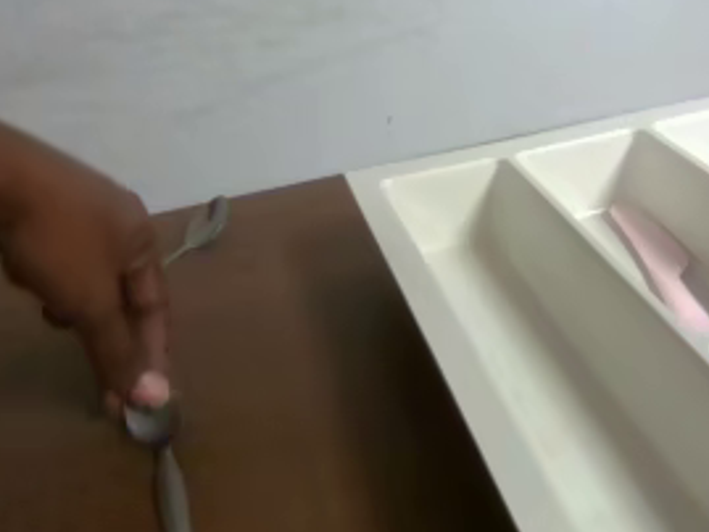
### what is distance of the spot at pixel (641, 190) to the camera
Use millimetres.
508 millimetres

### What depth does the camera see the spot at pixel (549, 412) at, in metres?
0.383 metres

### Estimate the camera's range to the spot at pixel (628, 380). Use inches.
14.6 inches

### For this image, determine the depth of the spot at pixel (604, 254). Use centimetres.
39.6 centimetres

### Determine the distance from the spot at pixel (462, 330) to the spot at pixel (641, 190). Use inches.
8.1 inches

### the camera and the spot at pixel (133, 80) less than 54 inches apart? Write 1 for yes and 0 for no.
1

